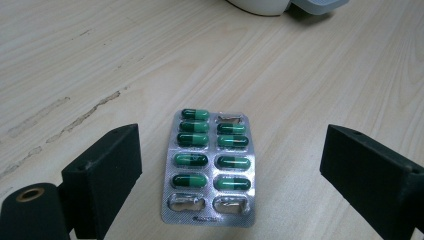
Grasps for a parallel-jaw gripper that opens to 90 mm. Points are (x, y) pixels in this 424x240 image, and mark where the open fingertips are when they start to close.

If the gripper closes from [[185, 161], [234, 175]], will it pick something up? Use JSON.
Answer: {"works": false, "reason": "too_narrow"}

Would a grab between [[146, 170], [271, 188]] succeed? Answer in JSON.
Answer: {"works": true}

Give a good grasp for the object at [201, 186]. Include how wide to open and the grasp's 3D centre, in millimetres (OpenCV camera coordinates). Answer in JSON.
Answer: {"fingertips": [[151, 152], [266, 159]], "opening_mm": 80, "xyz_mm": [-1, 25, 151]}

